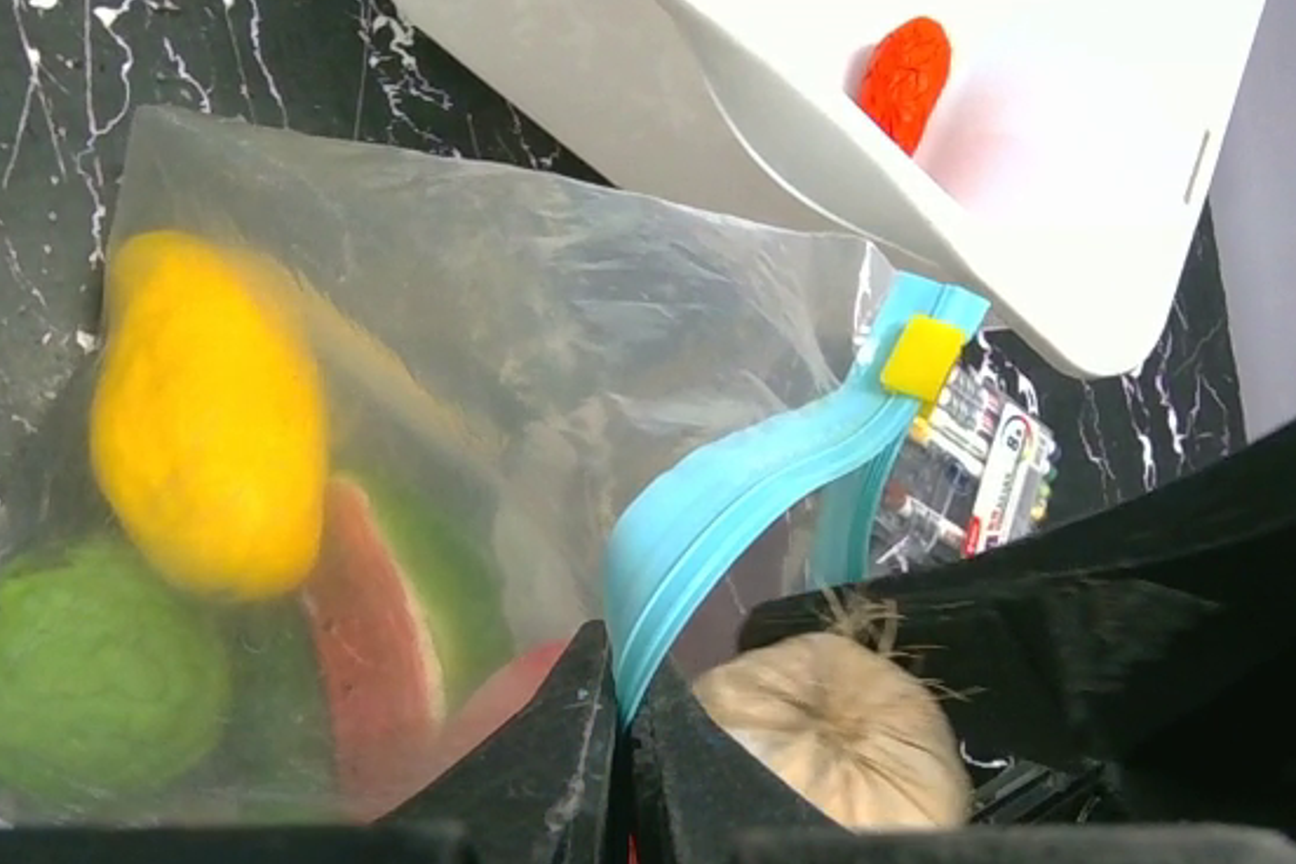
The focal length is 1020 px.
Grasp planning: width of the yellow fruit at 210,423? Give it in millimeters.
66 millimeters
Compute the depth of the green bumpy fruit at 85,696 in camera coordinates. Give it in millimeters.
273 millimeters
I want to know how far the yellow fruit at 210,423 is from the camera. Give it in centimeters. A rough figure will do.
28 centimeters
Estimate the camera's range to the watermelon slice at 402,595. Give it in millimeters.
283 millimeters
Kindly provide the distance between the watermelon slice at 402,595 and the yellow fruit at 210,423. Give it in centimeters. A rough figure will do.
7 centimeters
